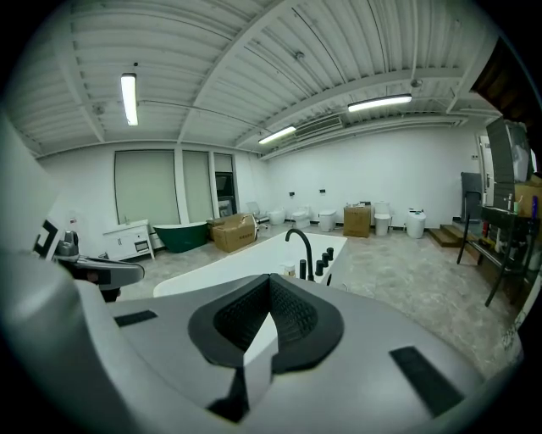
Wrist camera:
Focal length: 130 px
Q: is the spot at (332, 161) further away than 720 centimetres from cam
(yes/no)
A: no
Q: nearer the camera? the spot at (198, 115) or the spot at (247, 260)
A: the spot at (247, 260)
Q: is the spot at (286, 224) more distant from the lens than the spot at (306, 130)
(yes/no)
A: yes
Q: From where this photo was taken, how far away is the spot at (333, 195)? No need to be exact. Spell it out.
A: three hundred fifty-eight centimetres
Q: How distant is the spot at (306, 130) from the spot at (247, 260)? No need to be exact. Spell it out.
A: three hundred forty-three centimetres
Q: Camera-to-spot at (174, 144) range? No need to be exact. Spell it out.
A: two hundred seventy centimetres
